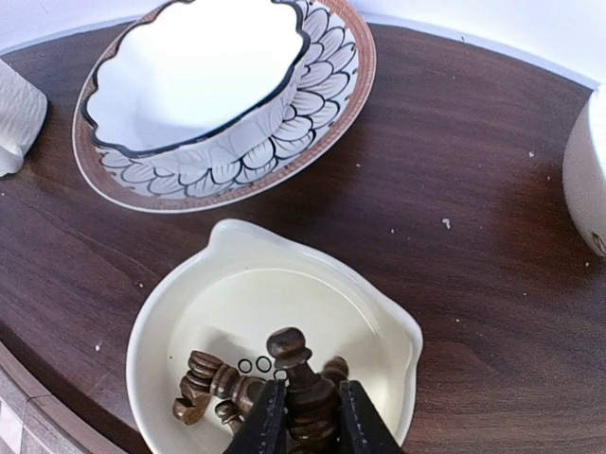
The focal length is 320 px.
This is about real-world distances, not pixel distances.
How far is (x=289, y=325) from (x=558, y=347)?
0.159 meters

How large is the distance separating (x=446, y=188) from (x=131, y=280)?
198mm

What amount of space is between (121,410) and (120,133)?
0.170m

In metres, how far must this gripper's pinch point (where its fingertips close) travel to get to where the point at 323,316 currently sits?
0.053

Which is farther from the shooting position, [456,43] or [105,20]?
[105,20]

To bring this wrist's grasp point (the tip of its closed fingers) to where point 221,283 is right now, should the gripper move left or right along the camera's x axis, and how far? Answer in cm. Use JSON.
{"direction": "left", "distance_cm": 4.3}

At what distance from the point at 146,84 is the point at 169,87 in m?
0.018

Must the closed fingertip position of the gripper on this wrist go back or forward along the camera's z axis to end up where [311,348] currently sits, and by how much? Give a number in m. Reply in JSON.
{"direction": "forward", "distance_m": 0.049}

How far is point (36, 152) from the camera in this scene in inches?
8.72

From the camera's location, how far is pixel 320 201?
18.0cm

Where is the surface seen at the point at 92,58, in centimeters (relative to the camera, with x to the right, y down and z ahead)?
(-22.8, -17.6, 25.5)

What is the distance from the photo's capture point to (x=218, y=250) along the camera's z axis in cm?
12.7

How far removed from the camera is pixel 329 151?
0.622ft

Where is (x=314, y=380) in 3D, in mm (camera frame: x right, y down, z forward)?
(2, 44, 83)

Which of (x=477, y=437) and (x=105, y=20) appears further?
(x=105, y=20)

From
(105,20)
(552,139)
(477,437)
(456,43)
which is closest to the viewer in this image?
(477,437)

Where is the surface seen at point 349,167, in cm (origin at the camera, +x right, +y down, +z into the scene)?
(2.5, -3.3, 18.5)

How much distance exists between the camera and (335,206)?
0.178m

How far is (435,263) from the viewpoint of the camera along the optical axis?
16.4 cm

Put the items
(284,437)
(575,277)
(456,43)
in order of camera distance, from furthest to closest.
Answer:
1. (456,43)
2. (575,277)
3. (284,437)

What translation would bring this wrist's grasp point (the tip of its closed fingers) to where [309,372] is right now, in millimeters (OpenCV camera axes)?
(-1, -13, -9)

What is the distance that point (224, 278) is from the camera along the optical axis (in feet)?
0.485

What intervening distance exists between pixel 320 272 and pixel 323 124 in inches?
3.16

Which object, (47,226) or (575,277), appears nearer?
(575,277)

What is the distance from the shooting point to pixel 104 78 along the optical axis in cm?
16.5

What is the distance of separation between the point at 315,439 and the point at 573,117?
0.278 m

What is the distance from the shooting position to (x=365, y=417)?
0.227ft
